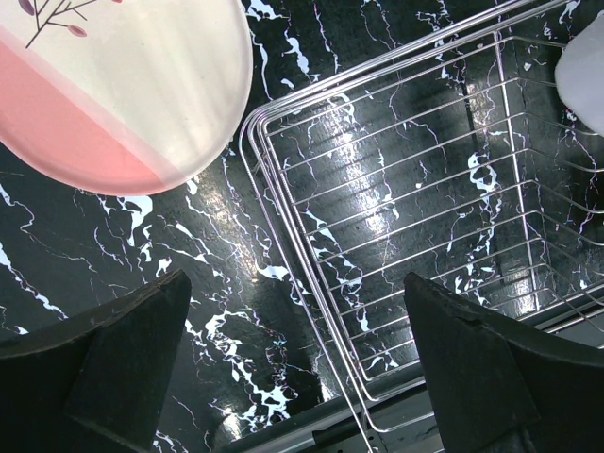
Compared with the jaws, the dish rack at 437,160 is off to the right.
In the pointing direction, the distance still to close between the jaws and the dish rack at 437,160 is 7.3in.
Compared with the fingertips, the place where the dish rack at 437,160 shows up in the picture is higher.
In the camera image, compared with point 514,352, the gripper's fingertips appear higher.
